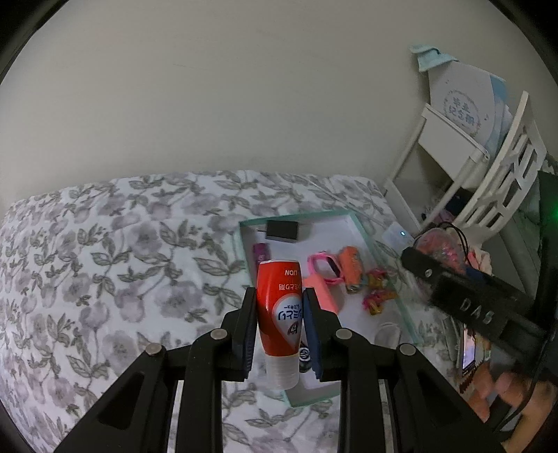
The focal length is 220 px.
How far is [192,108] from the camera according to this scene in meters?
0.346

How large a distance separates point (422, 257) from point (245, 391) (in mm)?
249

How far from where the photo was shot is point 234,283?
0.312m

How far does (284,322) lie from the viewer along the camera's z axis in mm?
104

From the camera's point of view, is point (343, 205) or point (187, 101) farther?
point (343, 205)

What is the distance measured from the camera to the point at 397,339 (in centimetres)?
25.7

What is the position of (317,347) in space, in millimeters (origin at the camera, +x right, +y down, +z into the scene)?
(15, 41, 73)

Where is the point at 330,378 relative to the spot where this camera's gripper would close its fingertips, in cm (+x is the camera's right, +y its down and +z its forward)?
(2.0, 1.6, -6.5)

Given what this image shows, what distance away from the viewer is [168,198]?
1.269ft

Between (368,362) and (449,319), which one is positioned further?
(449,319)

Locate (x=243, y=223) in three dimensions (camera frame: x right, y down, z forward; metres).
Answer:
(-0.057, -0.026, 0.348)

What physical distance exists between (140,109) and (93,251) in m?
0.294

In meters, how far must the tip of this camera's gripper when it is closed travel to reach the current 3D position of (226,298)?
0.187

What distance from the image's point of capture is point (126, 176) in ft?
1.355

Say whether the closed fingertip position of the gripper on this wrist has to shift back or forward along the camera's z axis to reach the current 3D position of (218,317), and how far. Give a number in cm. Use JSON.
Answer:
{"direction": "forward", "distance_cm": 14.5}

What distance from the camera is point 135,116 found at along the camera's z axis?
1.042 ft

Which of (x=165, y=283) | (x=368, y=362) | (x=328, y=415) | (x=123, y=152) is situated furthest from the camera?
(x=123, y=152)

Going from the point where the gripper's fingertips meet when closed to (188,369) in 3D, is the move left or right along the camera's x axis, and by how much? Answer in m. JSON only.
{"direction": "left", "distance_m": 0.029}

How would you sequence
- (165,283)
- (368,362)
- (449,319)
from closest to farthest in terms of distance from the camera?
1. (368,362)
2. (165,283)
3. (449,319)

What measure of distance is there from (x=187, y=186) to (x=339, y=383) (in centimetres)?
45.1

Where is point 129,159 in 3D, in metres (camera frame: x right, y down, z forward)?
(-0.345, -0.186, 0.386)

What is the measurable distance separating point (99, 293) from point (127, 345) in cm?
10.2

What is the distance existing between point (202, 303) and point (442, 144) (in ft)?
1.969

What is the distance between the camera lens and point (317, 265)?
352 millimetres

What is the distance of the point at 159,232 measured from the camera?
33.4 centimetres

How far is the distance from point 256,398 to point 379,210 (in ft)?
1.529

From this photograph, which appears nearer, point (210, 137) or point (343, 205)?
point (210, 137)
